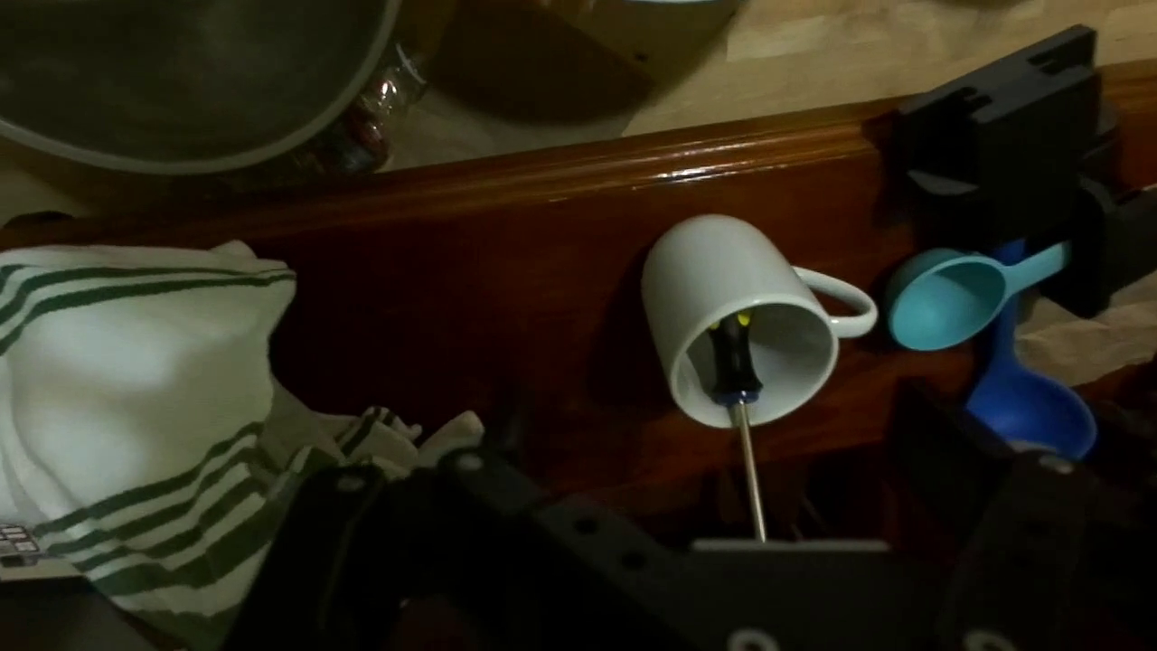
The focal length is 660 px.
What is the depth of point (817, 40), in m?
0.484
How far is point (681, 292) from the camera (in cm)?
32.1
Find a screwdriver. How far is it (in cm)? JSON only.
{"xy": [735, 362], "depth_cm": 33.3}
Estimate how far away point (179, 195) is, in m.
0.387
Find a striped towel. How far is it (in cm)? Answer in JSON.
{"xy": [154, 362], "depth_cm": 27.8}
